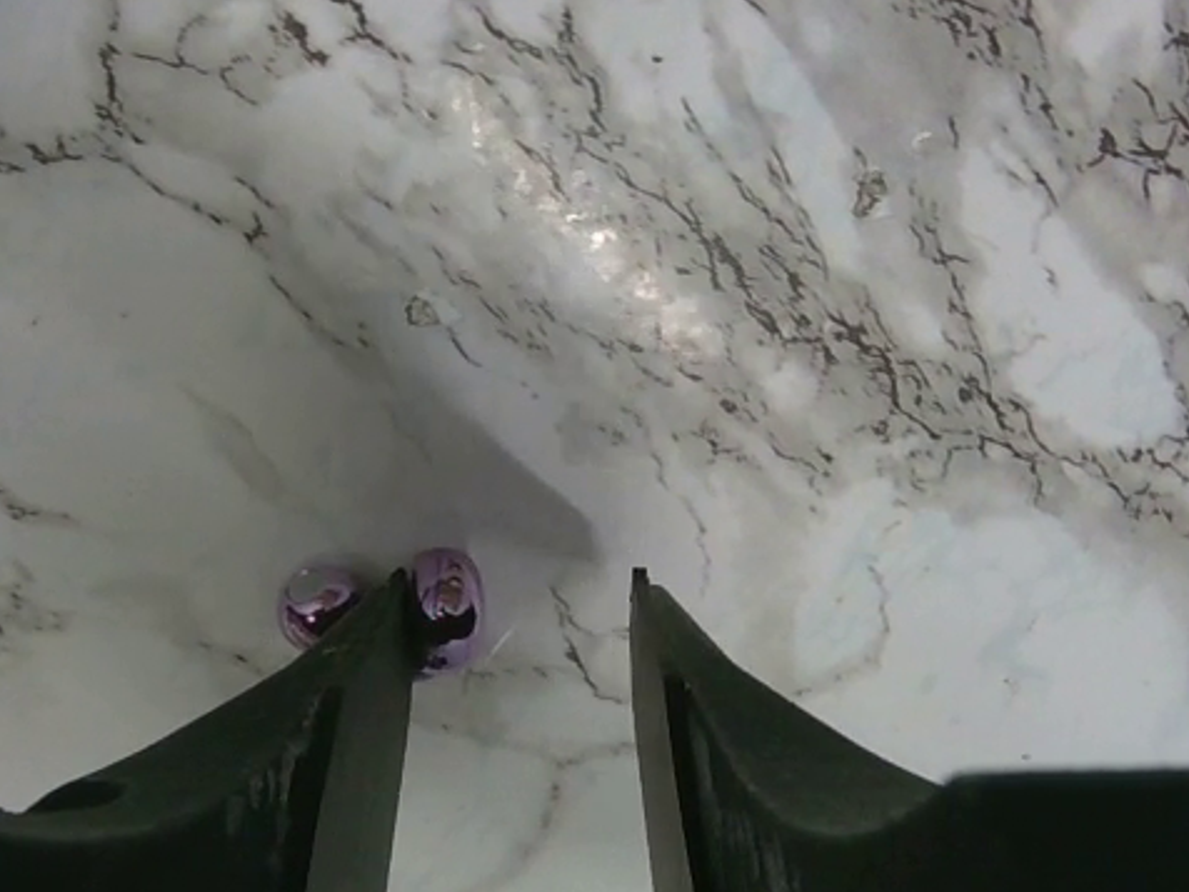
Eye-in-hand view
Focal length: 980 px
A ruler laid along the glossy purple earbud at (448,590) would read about 0.020 meters.
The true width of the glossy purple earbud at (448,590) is 0.010 meters.
